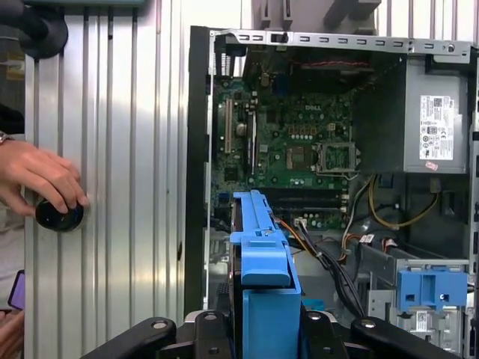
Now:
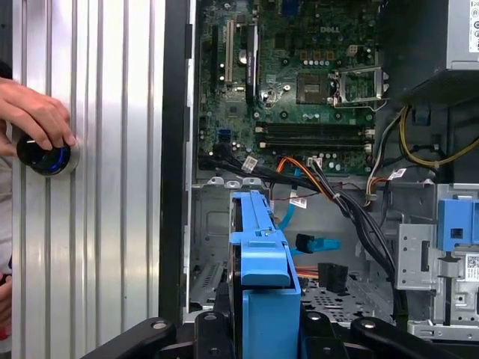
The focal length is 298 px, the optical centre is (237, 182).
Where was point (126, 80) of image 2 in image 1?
[134, 143]
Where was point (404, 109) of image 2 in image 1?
[372, 177]
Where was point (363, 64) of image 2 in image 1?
[340, 138]
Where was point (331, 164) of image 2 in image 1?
[313, 222]
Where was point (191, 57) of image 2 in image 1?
[208, 161]
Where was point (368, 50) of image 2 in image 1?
[344, 127]
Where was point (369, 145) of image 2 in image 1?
[344, 207]
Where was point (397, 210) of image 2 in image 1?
[366, 267]
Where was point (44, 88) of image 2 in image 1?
[56, 150]
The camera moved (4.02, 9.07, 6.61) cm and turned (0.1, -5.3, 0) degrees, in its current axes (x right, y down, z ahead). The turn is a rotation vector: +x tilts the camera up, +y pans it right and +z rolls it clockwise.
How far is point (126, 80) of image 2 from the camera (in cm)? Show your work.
Match in image 1: (134, 143)
Lens distortion: small
Without the rotation = (134, 143) rotated by (-0.1, 5.3, 0) degrees = (164, 145)
Parallax in y = 145 − 80 = 65 px
Pixels from centre = 145 − 182 = -37 px
Depth = (focal length × move down − pixels from centre × move ahead) ÷ parallax = (298 × 9.07 − (-37) × 6.61) ÷ 65 = (2702.86 − (-244.57)) ÷ 65 = 2947.43 ÷ 65 = 45.3 cm
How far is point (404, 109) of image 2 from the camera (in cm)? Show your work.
Match in image 1: (372, 177)
Lens distortion: small
Without the rotation = (372, 177) rotated by (-0.1, 5.3, 0) degrees = (407, 177)
Parallax in y = 177 − 109 = 68 px
Pixels from centre = 177 − 182 = -5 px
Depth = (focal length × move down − pixels from centre × move ahead) ÷ parallax = (298 × 9.07 − (-5) × 6.61) ÷ 68 = (2702.86 − (-33.05)) ÷ 68 = 2735.91 ÷ 68 = 40.2 cm
